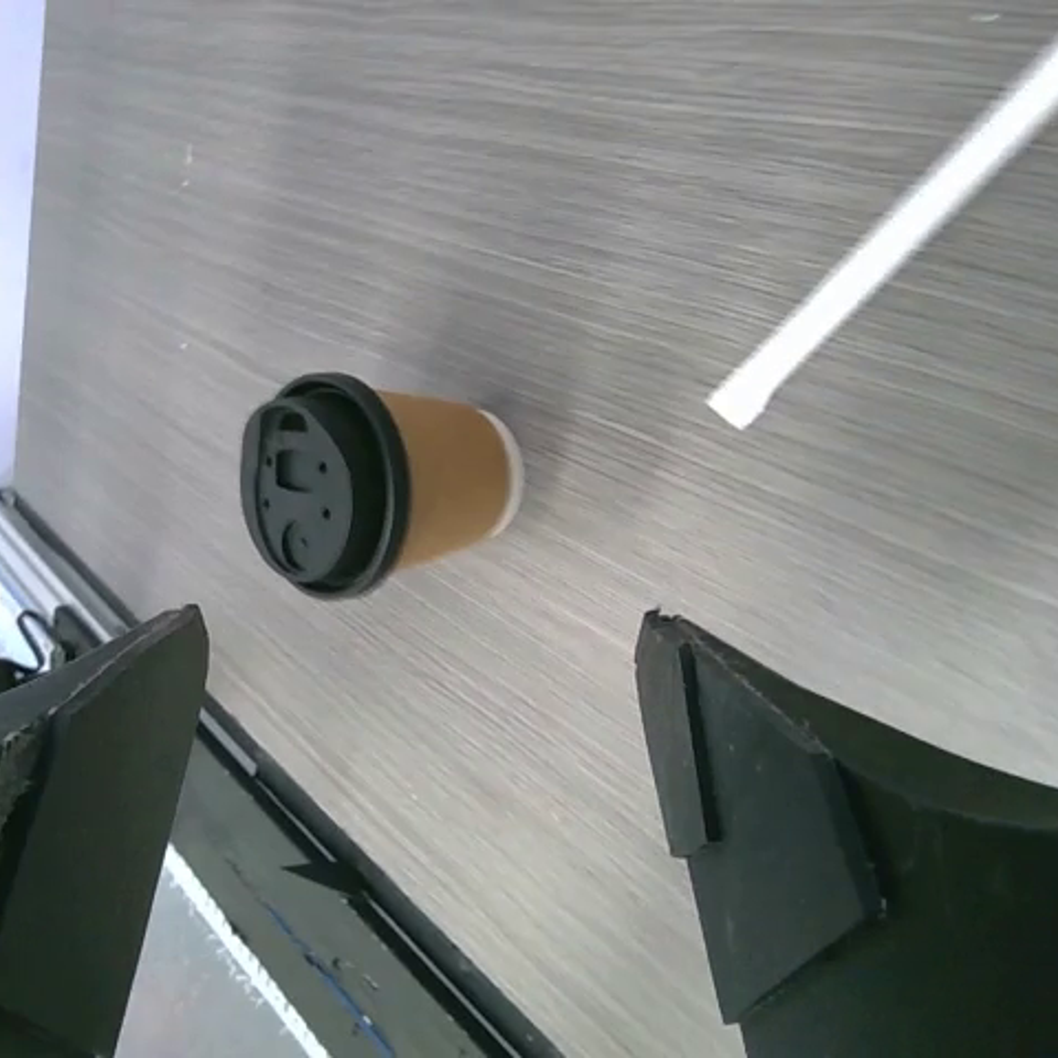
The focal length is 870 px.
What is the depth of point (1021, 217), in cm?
24.6
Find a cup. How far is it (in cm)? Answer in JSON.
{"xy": [369, 483], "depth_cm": 31.1}
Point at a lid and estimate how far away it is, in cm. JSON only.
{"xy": [325, 452], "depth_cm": 31.3}
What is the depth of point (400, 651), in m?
0.452
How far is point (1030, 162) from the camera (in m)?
0.243
